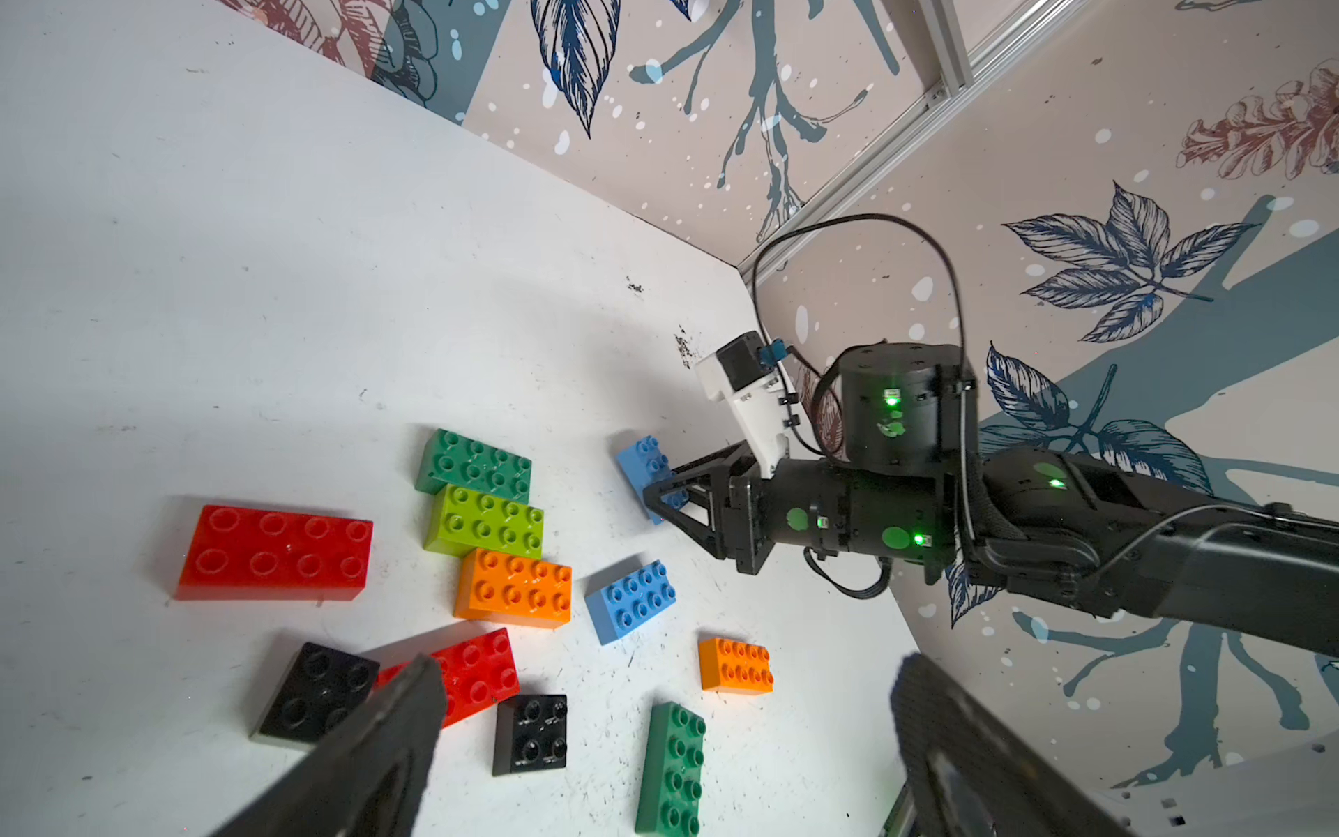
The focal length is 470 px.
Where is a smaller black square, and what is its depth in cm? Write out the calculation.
Position in the image: (532, 716)
Edges: (496, 734), (566, 735)
Size in pixels = sqrt((566 - 496)**2 + (735 - 734)**2) = 70 px
Physical size ~ 3.5 cm
Depth = focal length * physical size / size in pixels = 470 * 3.5 / 70 = 23.5 cm
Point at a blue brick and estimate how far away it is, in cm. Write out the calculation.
Position in the image: (621, 605)
Edges: (592, 622), (669, 584)
Size in pixels = sqrt((669 - 592)**2 + (622 - 584)**2) = 86 px
Physical size ~ 6.4 cm
Depth = focal length * physical size / size in pixels = 470 * 6.4 / 86 = 35.0 cm
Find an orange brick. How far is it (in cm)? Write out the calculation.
Position in the image: (513, 591)
Edges: (459, 582), (571, 595)
Size in pixels = sqrt((571 - 459)**2 + (595 - 582)**2) = 113 px
Physical size ~ 6.4 cm
Depth = focal length * physical size / size in pixels = 470 * 6.4 / 113 = 26.6 cm
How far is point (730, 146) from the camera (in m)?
0.682
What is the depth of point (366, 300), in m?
0.313
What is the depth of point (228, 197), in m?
0.282
